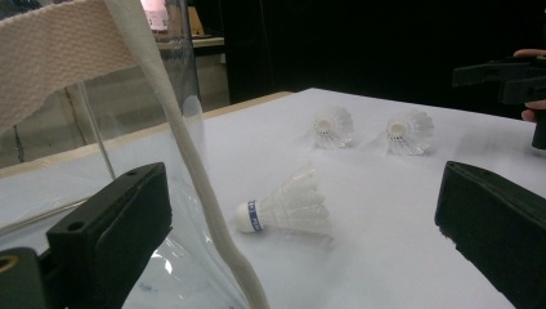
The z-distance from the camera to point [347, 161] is 365mm.
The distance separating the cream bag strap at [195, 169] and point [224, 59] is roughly 1555mm.
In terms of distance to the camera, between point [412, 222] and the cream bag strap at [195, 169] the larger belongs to point [412, 222].
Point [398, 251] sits 225mm from the camera.
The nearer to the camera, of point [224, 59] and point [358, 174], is point [358, 174].
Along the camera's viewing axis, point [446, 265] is 212mm out.
